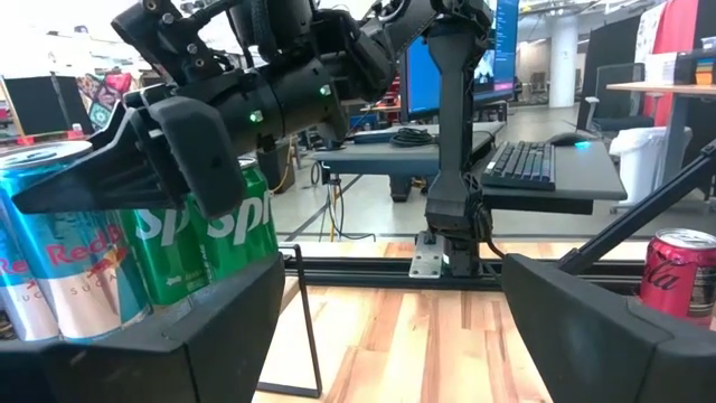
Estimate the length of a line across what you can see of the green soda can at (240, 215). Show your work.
Actual size ≈ 6.0 cm
Endpoints: (195, 229), (270, 207)
Size in pixels = √((270 − 195)² + (229 − 207)²) = 78 px
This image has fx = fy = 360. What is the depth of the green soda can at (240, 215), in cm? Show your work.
Distance from the camera = focal length × actual size ÷ size in pixels = 360 × 6.0 ÷ 78 = 27.7 cm
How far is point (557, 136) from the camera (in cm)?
128.1
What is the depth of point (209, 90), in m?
0.23
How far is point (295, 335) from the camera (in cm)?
50.5
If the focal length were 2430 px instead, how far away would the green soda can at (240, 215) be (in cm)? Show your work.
Distance from the camera = focal length × actual size ÷ size in pixels = 2430 × 6.0 ÷ 78 = 186.9 cm
